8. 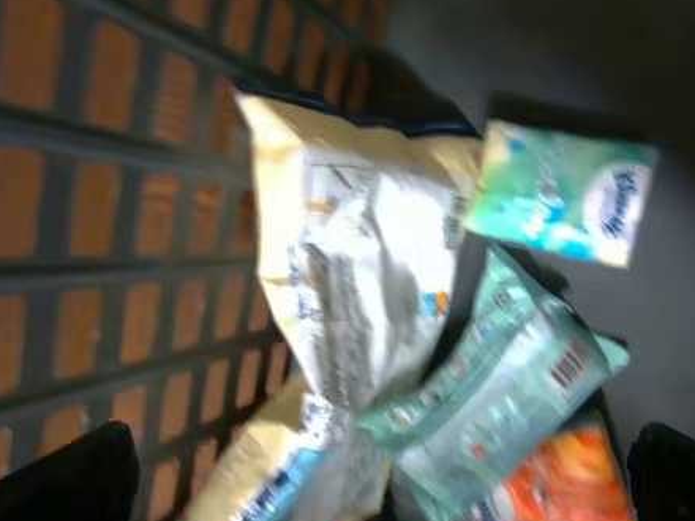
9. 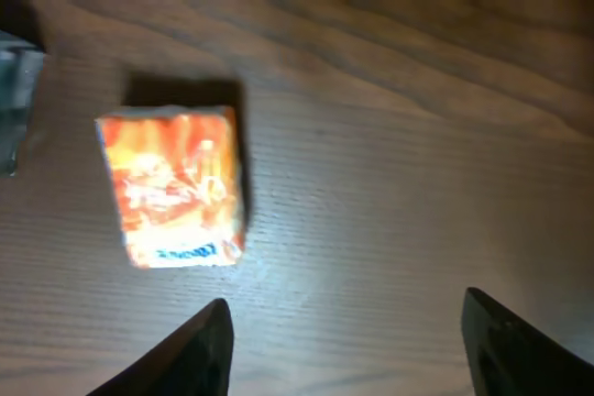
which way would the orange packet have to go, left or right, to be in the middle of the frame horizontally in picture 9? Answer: Right
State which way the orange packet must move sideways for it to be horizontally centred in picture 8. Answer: Left
